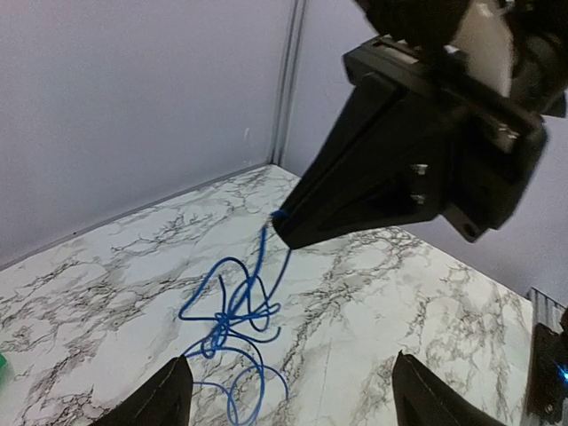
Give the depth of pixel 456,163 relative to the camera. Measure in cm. Pixel 456,163 sits about 11.0 cm away.
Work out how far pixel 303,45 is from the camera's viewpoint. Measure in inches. 25.6 in from the camera.
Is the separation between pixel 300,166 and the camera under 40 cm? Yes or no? No.
